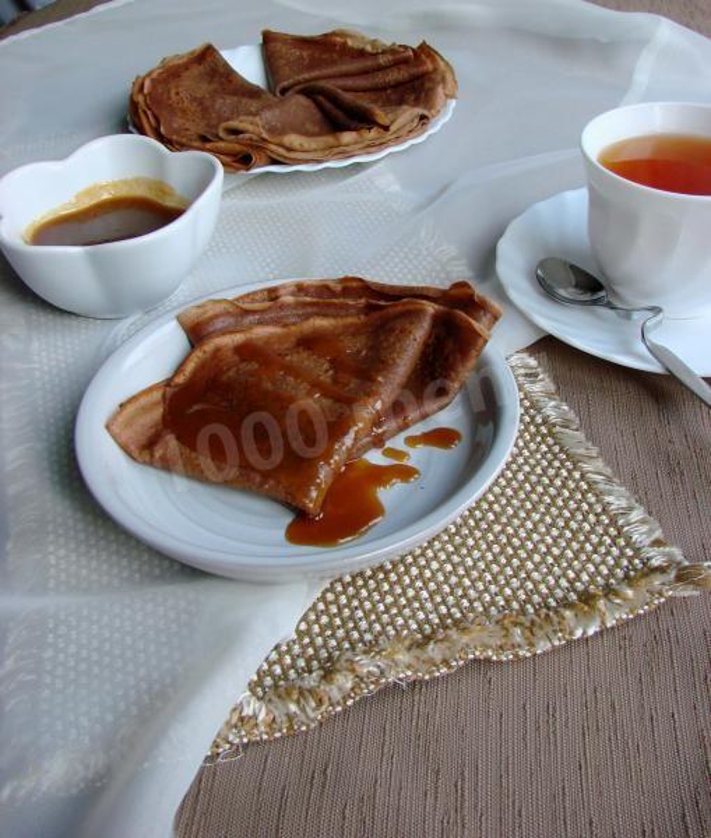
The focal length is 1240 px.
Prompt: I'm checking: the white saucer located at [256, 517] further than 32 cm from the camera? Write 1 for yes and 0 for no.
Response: 1

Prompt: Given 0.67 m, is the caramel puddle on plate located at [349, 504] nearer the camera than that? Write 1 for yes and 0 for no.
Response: 1

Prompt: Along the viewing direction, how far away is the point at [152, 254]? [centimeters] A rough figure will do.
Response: 58 cm

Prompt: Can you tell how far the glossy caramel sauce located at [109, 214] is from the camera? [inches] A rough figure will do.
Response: 25 in

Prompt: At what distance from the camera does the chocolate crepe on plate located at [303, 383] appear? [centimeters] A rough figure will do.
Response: 53 cm

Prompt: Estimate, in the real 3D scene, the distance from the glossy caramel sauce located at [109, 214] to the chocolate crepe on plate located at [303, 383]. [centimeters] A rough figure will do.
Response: 17 cm

